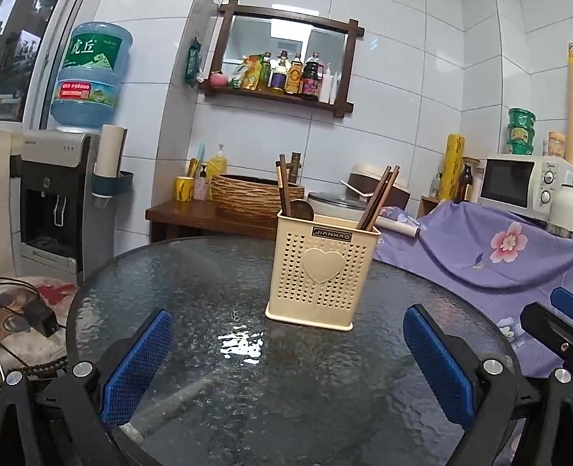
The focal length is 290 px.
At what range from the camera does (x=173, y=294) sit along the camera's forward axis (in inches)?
16.75

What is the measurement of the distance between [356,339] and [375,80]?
55.01 inches

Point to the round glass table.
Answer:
(196, 285)

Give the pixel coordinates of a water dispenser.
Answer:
(56, 201)

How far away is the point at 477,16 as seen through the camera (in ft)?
3.537

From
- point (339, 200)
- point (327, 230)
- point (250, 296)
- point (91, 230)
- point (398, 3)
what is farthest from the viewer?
point (398, 3)

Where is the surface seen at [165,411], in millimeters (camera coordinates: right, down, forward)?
(-110, 163, 208)

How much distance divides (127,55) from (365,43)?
1.192m

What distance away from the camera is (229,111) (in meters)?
1.331

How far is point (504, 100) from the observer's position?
3.331ft

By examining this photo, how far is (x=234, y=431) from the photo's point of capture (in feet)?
0.673

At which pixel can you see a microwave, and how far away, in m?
(519, 184), 0.849 m

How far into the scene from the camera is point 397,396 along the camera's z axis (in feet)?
0.885

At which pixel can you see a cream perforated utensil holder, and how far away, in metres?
(320, 271), 0.389 metres

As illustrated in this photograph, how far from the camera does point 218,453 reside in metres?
0.178

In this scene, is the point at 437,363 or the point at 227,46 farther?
the point at 227,46

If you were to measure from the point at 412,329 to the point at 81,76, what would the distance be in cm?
107.5

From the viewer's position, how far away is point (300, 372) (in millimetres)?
304

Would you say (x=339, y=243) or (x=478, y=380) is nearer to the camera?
(x=478, y=380)

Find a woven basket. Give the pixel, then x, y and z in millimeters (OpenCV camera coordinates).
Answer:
[253, 191], at (-118, -145, 1002)

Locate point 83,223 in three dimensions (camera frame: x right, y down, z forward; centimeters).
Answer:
(-67.0, -2.6, 77.4)

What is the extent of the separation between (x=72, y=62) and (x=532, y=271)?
1630mm
